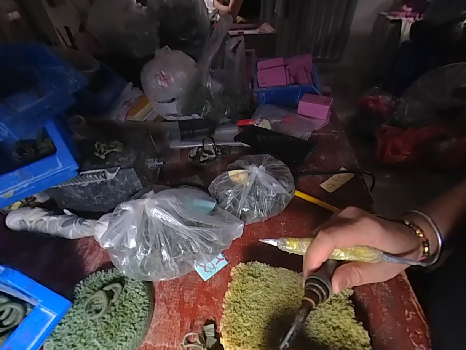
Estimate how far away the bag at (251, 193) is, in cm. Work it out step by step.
Edge pixels: (229, 213), (282, 161)
Actual size ≈ 11.6 cm
Size in pixels = √((282 − 229)² + (213 − 161)²) = 74 px
Focal length ≈ 230 px
Distance from the camera = focal length × actual size / size in pixels = 230 × 11.6 / 74 = 36.1 cm
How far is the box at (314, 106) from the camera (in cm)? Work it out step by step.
Edge pixels: (298, 102), (330, 109)
Actual size ≈ 7.7 cm
Size in pixels = √((330 − 298)² + (109 − 102)²) = 33 px
Distance from the camera = focal length × actual size / size in pixels = 230 × 7.7 / 33 = 53.7 cm
